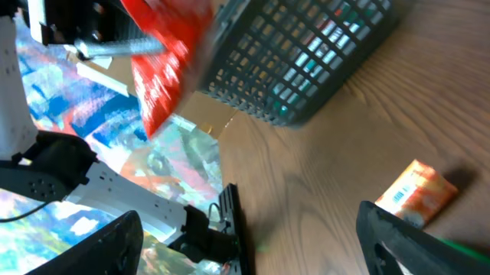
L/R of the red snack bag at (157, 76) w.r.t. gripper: left
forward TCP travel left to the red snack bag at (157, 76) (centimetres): 12.0
